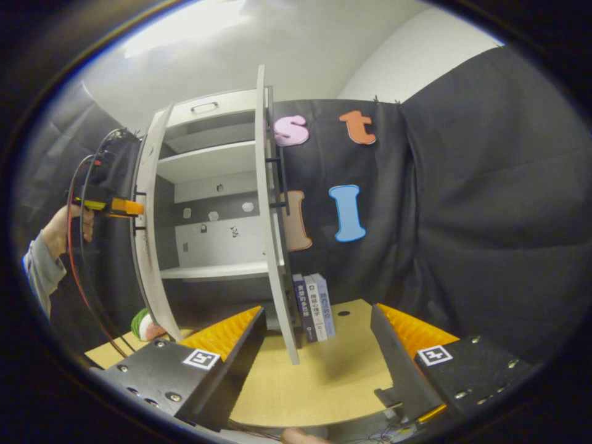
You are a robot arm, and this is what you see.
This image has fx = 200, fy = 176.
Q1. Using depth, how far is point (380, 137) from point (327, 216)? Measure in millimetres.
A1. Around 593 millimetres.

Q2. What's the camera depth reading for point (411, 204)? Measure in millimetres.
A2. Around 883 millimetres.

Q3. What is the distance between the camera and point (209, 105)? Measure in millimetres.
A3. Around 584 millimetres.

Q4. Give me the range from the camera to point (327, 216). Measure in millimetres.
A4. Around 919 millimetres.

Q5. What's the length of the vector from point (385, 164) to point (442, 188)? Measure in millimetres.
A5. Around 331 millimetres.

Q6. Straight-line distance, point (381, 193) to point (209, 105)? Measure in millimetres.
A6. Around 905 millimetres.

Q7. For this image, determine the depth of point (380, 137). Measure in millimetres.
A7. Around 934 millimetres.

